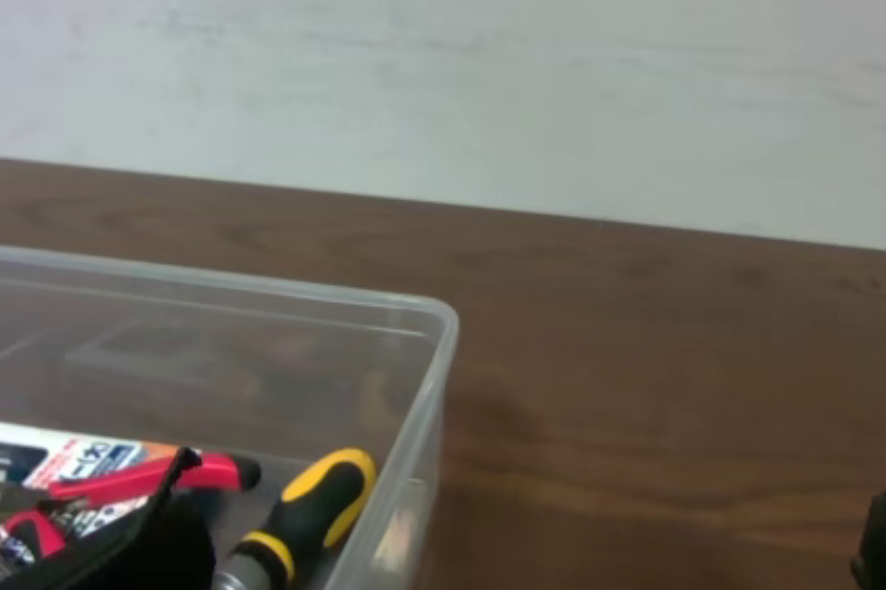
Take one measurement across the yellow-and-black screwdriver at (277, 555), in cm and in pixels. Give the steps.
Physical size ≈ 2.3 cm
Endpoints: (254, 532), (295, 573)
Size in the image = √((295 - 254)² + (573 - 532)²) = 58 px
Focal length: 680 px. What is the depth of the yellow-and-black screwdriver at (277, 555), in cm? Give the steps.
Distance from the camera = focal length · physical size / size in the image = 680 · 2.3 / 58 = 27.0 cm
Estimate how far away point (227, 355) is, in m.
0.330
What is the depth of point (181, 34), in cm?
59.8
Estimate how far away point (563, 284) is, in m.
0.510
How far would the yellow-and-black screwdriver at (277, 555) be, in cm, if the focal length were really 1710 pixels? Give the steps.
Distance from the camera = focal length · physical size / size in the image = 1710 · 2.3 / 58 = 67.8 cm
